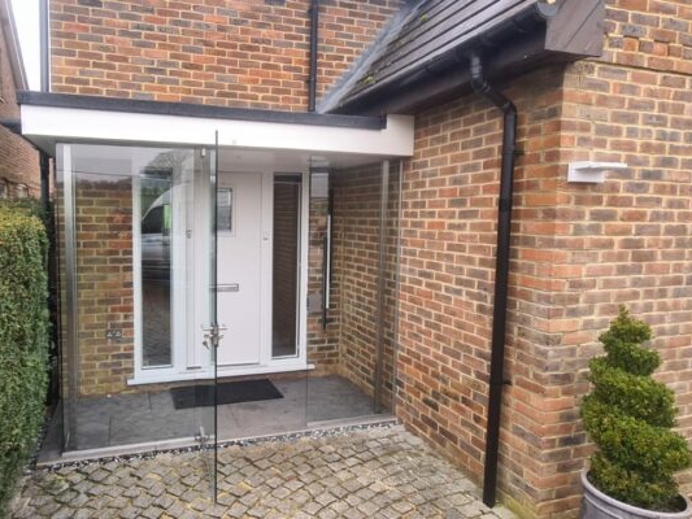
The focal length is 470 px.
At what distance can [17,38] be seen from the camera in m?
11.0

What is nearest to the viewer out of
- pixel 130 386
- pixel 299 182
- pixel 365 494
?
pixel 365 494

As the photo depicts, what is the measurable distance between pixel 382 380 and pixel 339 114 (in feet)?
8.73

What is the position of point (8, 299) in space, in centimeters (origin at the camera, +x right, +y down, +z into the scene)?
(-196, 23, 246)

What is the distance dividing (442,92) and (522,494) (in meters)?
2.82

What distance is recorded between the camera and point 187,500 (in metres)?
3.19

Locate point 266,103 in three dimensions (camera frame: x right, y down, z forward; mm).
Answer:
(-915, -1761, 5265)

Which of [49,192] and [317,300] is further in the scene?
[317,300]

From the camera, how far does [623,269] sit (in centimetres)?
342

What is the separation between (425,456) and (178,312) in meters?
2.55

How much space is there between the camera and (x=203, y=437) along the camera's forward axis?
373cm

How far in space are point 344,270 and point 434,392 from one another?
193 cm

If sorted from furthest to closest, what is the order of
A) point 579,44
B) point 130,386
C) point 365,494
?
point 130,386, point 365,494, point 579,44

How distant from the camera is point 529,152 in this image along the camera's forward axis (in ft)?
10.8

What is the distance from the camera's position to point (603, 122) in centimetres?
322

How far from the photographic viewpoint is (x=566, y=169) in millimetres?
3110

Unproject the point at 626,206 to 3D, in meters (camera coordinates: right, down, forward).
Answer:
(1.72, -0.33, 3.37)

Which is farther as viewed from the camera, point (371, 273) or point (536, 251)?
point (371, 273)

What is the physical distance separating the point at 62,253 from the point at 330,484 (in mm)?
3054

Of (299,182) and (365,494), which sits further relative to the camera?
(299,182)

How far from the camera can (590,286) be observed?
3292mm

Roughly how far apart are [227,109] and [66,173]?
1439 millimetres

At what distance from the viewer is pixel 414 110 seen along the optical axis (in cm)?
434
